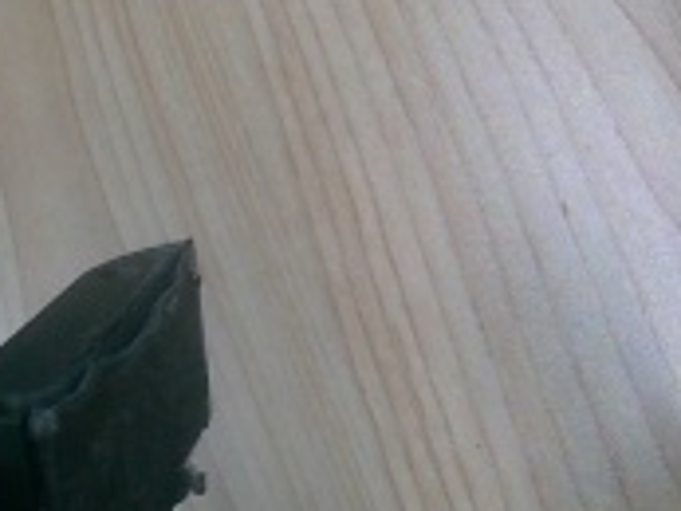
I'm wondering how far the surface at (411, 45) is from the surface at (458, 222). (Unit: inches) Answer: 1.6
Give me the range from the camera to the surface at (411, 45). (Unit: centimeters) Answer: 17.9
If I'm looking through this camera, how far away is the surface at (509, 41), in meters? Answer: 0.175
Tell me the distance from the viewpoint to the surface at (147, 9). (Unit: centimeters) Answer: 19.6
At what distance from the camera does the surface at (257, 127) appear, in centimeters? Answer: 18.0
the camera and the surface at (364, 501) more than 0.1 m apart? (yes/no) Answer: Yes
